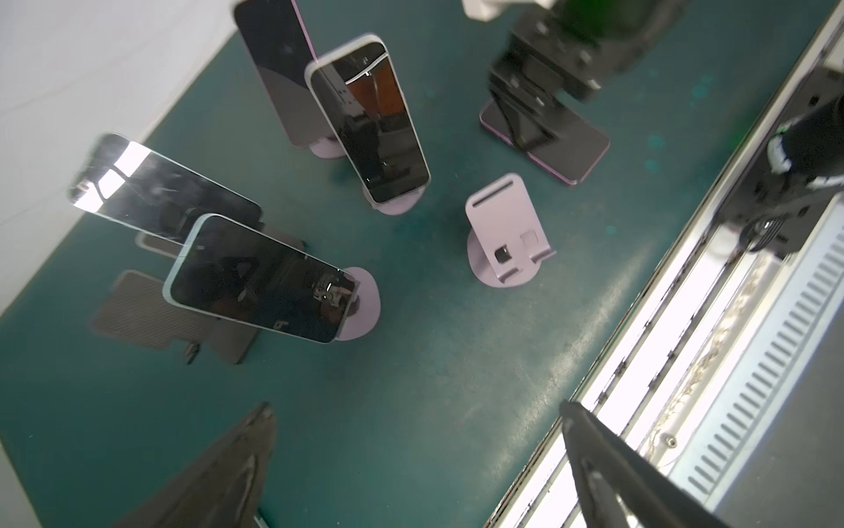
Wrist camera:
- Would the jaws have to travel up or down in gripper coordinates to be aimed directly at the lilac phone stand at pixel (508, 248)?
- In the tool frame, pointing straight at the lilac phone stand at pixel (508, 248) requires the gripper to move down.
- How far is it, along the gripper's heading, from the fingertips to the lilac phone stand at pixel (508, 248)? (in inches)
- Measured along the approach axis, the fingertips are short of the lilac phone stand at pixel (508, 248) by 7.5 inches.
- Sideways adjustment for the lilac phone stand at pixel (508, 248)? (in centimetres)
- Measured sideways from the fingers, the position of the lilac phone stand at pixel (508, 248) is 9.0 centimetres to the right.
